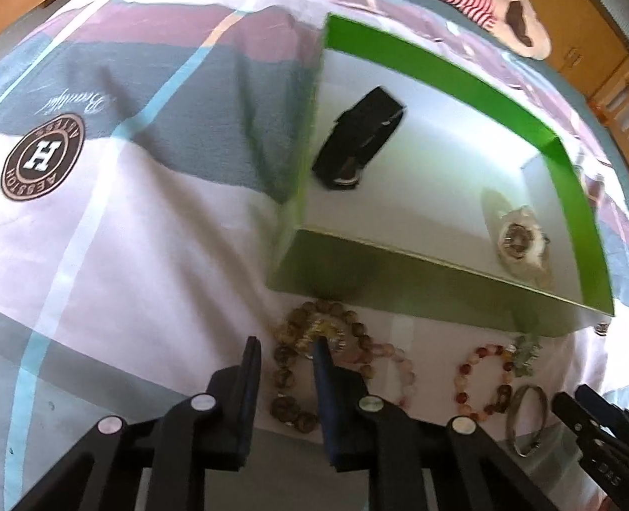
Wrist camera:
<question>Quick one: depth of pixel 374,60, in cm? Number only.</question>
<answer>22.1</answer>
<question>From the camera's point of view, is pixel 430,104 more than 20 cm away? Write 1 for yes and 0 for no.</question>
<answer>1</answer>
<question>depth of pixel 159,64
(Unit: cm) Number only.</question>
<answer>21.5</answer>
